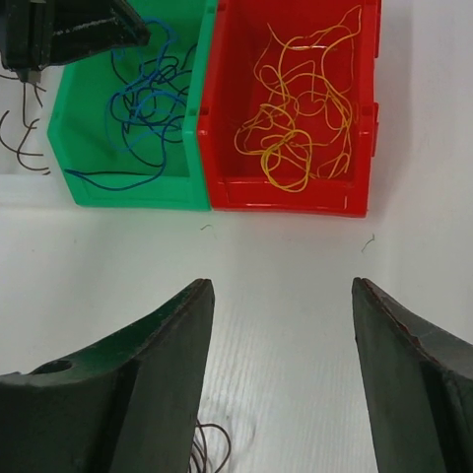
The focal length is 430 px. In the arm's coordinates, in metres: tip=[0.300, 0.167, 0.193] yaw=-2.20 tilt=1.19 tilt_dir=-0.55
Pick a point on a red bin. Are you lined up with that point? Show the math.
Red bin: at (236, 168)
Going straight down, the gripper lands at: (329, 328)
Error right in the picture ≈ -0.067 m
Error up in the picture ≈ 0.122 m
Picture right, in the arm's axes = (cos(yaw), sin(yaw)) = (cos(-2.20), sin(-2.20)) = (-0.589, -0.808)
Picture up, in the arm's axes = (-sin(yaw), cos(yaw)) = (0.808, -0.589)
Move = error right · picture right + error up · picture up = -0.067 · (-0.589, -0.808) + 0.122 · (0.808, -0.589) = (0.138, -0.018) m
New position = tip + move = (0.300, 0.167) + (0.138, -0.018) = (0.438, 0.149) m
Length of the move = √(0.138² + (-0.018)²) = 0.139 m
Lined up (within 0.02 m)? 0.139 ≥ 0.02, so no
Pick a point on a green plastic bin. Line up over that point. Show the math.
Green plastic bin: at (85, 153)
Going straight down, the gripper lands at: (329, 328)
Error right in the picture ≈ -0.192 m
Error up in the picture ≈ 0.140 m
Picture right, in the arm's axes = (cos(yaw), sin(yaw)) = (cos(-2.20), sin(-2.20)) = (-0.589, -0.808)
Picture up, in the arm's axes = (-sin(yaw), cos(yaw)) = (0.808, -0.589)
Move = error right · picture right + error up · picture up = -0.192 · (-0.589, -0.808) + 0.140 · (0.808, -0.589) = (0.226, 0.073) m
New position = tip + move = (0.300, 0.167) + (0.226, 0.073) = (0.526, 0.240) m
Length of the move = √(0.226² + 0.073²) = 0.237 m
Lined up before moving (within 0.02 m)? 0.237 ≥ 0.02, so no
